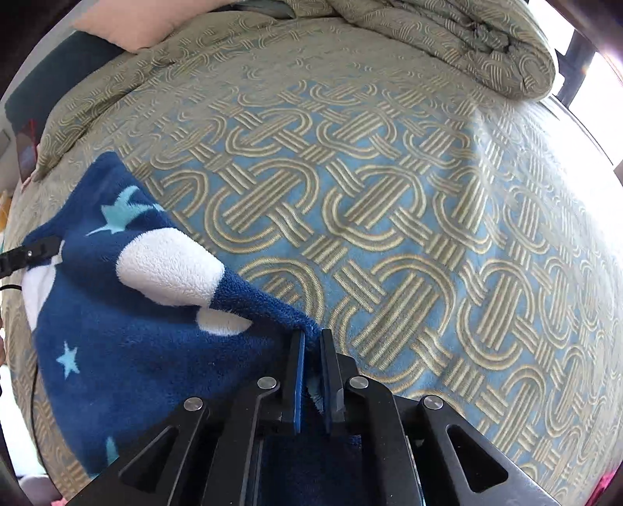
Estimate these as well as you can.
Quick one: depth of the spot at (302, 240), in millimetres?
155
Say the depth of the spot at (297, 215). (Unit: millimetres)
163
Tell which is farther away: the spot at (210, 237) or the spot at (223, 290).
spot at (210, 237)
Camera-to-spot at (491, 130) range, in millimetres?
202
Checking: how far is the spot at (354, 242) from my camera right now, in millimetres?
153
